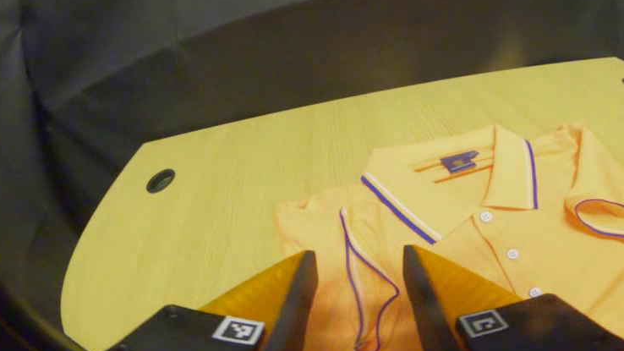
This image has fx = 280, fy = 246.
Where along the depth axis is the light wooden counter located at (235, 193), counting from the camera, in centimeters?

About 29.7cm.

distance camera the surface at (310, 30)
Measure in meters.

About 0.331m.

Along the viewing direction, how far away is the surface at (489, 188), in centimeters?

About 19.1cm.

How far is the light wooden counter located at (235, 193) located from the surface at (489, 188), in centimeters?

About 25.5cm.

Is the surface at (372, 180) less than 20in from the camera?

Yes.

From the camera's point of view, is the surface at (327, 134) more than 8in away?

Yes.

